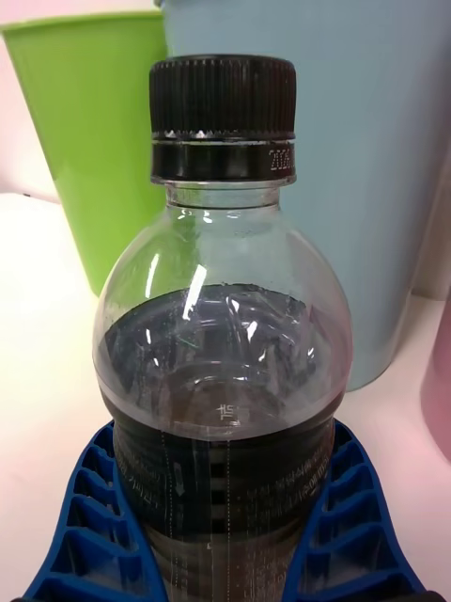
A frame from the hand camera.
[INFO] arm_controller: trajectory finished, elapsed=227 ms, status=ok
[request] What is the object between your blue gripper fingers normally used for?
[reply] Holding a drink.
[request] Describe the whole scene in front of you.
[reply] A clear plastic bottle with a black cap and a dark label stands between two blue ribbed gripper fingers. Behind it, on a white surface, are a bright green container and a larger pale blue one. Part of something pink shows at the right edge.
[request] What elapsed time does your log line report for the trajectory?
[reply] The log line reports an elapsed time of 227 ms.
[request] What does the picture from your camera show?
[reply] It shows a capped plastic bottle between blue gripper fingers, with colourful containers behind it on a white surface.
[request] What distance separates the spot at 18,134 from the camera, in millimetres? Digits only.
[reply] 593
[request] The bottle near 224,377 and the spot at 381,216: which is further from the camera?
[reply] spot at 381,216
